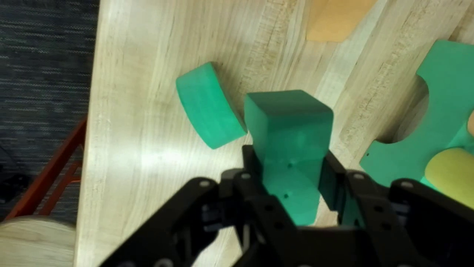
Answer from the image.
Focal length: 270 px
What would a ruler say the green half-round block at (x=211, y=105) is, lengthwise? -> Roughly 2.9 in.
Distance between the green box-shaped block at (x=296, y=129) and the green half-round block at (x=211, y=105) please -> Roughly 4.3 in.
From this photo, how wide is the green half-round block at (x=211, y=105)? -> Roughly 1.5 in.
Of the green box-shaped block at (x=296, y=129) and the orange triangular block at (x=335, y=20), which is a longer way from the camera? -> The orange triangular block.
